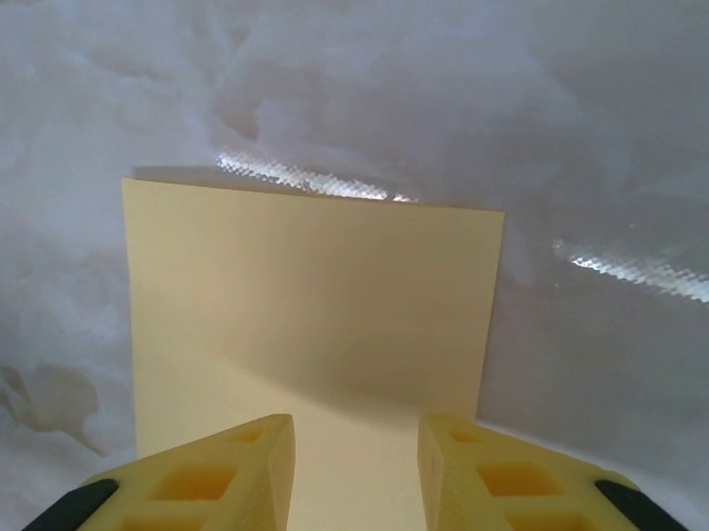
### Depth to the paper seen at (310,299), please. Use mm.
roughly 108 mm

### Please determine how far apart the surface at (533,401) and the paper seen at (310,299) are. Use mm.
roughly 57 mm

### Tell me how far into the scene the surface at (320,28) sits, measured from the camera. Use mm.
roughly 95 mm

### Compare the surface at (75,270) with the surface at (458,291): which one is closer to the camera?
the surface at (458,291)

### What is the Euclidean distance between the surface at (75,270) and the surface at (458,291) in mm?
roughly 107 mm

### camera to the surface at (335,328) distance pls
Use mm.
roughly 108 mm

